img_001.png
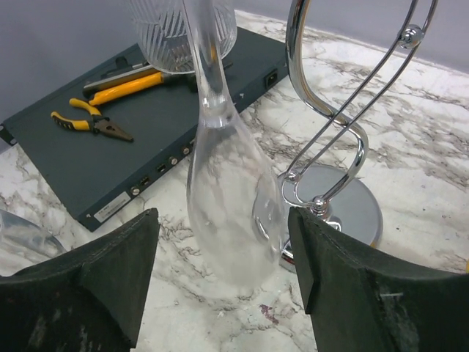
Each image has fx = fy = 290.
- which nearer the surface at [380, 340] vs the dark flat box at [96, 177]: surface at [380, 340]
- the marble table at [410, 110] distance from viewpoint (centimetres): 44
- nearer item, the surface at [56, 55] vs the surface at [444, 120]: surface at [444, 120]
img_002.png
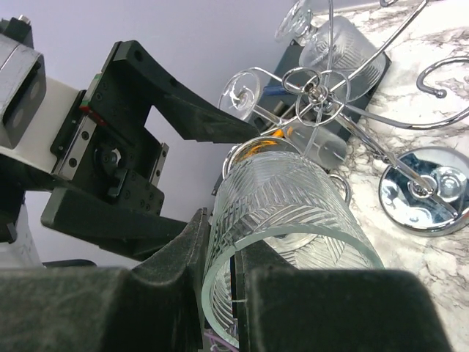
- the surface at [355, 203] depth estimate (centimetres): 55
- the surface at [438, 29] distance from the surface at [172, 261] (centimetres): 68
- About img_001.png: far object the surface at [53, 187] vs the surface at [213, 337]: surface at [53, 187]
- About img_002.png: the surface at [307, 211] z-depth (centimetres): 11
